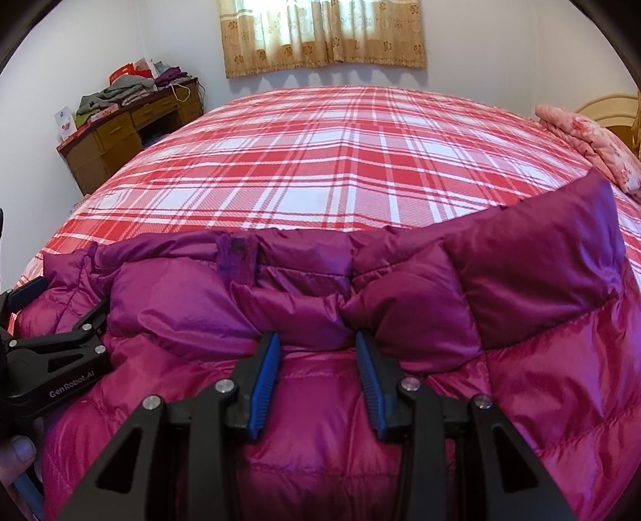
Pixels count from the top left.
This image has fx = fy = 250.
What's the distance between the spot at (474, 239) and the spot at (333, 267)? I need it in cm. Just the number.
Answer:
7.0
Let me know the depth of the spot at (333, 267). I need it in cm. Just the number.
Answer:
11.9
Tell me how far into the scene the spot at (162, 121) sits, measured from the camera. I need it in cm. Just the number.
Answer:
147.5
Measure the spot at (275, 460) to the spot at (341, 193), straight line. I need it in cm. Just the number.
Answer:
20.9
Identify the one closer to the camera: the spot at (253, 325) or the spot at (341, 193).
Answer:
spot at (253, 325)
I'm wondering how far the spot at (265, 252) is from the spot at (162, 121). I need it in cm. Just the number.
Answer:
212.6
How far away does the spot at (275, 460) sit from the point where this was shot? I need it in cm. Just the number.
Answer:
6.5
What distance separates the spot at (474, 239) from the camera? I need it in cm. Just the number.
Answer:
10.3
